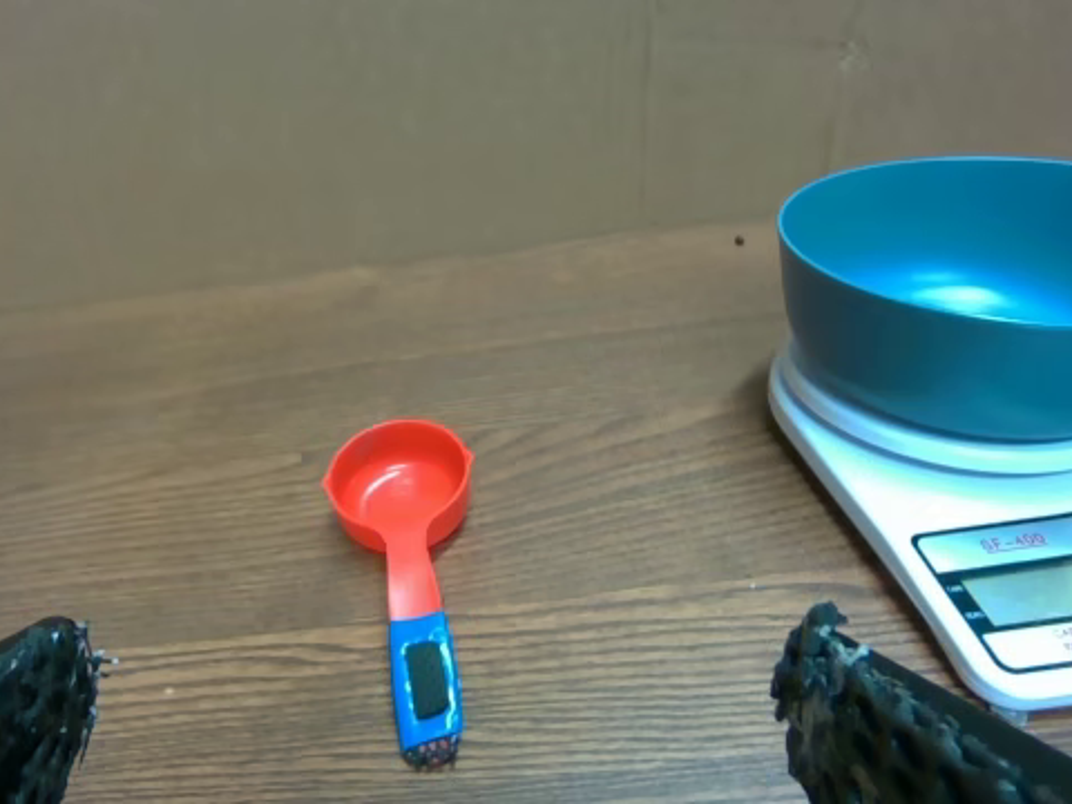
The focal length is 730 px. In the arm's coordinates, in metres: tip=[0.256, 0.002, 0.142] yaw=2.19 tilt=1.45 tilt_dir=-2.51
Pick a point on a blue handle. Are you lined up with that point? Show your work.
Blue handle: at (423, 644)
Going straight down, the gripper lands: below the picture
Offset right in the picture ≈ -0.022 m
Offset up in the picture ≈ 0.108 m
Picture right, in the arm's axes = (cos(yaw), sin(yaw)) = (cos(2.19), sin(2.19)) = (-0.580, 0.814)
Picture up, in the arm's axes = (-sin(yaw), cos(yaw)) = (-0.814, -0.580)
Move = offset right × picture right + offset up × picture up = -0.022 × (-0.580, 0.814) + 0.108 × (-0.814, -0.580) = (-0.075, -0.081) m
Target = tip + move = (0.256, 0.002) + (-0.075, -0.081) = (0.181, -0.079) m
Length of the move = √((-0.075)² + (-0.081)²) = 0.110 m
Lined up (within 0.02 m)? 0.110 ≥ 0.02, so no
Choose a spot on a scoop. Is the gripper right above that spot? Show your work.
Scoop: at (396, 476)
Going straight down, the gripper lands: below the picture
Offset right in the picture ≈ -0.039 m
Offset up in the picture ≈ 0.206 m
Picture right, in the arm's axes = (cos(yaw), sin(yaw)) = (cos(2.19), sin(2.19)) = (-0.580, 0.814)
Picture up, in the arm's axes = (-sin(yaw), cos(yaw)) = (-0.814, -0.580)
Move = offset right × picture right + offset up × picture up = -0.039 × (-0.580, 0.814) + 0.206 × (-0.814, -0.580) = (-0.145, -0.151) m
Target = tip + move = (0.256, 0.002) + (-0.145, -0.151) = (0.111, -0.149) m
Length of the move = √((-0.145)² + (-0.151)²) = 0.209 m
Lined up (within 0.02 m)? 0.209 ≥ 0.02, so no
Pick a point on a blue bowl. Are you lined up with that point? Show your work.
Blue bowl: at (972, 260)
Going straight down, the gripper lands: below the picture
Offset right in the picture ≈ 0.254 m
Offset up in the picture ≈ 0.278 m
Picture right, in the arm's axes = (cos(yaw), sin(yaw)) = (cos(2.19), sin(2.19)) = (-0.580, 0.814)
Picture up, in the arm's axes = (-sin(yaw), cos(yaw)) = (-0.814, -0.580)
Move = offset right × picture right + offset up × picture up = 0.254 × (-0.580, 0.814) + 0.278 × (-0.814, -0.580) = (-0.374, 0.046) m
Target = tip + move = (0.256, 0.002) + (-0.374, 0.046) = (-0.118, 0.048) m
Length of the move = √((-0.374)² + 0.046²) = 0.377 m
Lined up (within 0.02 m)? 0.377 ≥ 0.02, so no
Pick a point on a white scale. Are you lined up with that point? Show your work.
White scale: at (1008, 528)
Going straight down, the gripper lands: below the picture
Offset right in the picture ≈ 0.194 m
Offset up in the picture ≈ 0.137 m
Picture right, in the arm's axes = (cos(yaw), sin(yaw)) = (cos(2.19), sin(2.19)) = (-0.580, 0.814)
Picture up, in the arm's axes = (-sin(yaw), cos(yaw)) = (-0.814, -0.580)
Move = offset right × picture right + offset up × picture up = 0.194 × (-0.580, 0.814) + 0.137 × (-0.814, -0.580) = (-0.224, 0.078) m
Target = tip + move = (0.256, 0.002) + (-0.224, 0.078) = (0.032, 0.080) m
Length of the move = √((-0.224)² + 0.078²) = 0.237 m
Lined up (within 0.02 m)? 0.237 ≥ 0.02, so no
